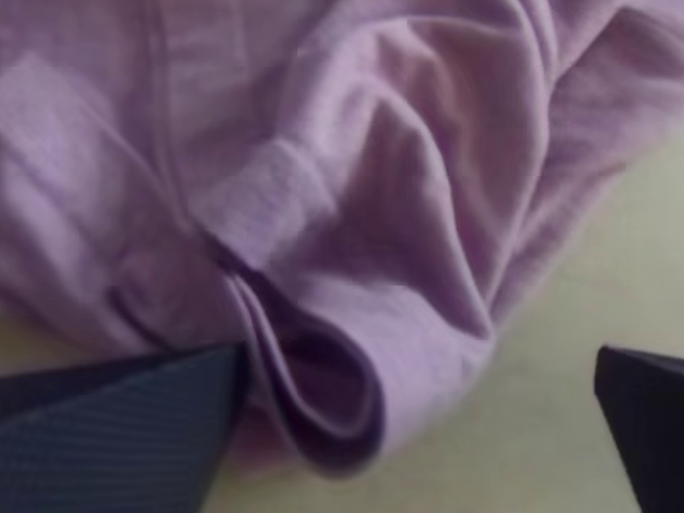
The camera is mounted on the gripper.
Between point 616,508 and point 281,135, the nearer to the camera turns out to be point 281,135.
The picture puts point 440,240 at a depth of 12.6cm.
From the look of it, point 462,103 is 13.6cm from the camera.
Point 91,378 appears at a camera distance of 6.9cm.
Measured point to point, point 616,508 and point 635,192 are 9.7cm apart.
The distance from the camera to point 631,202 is 16.5cm.
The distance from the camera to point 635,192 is 16.5cm.
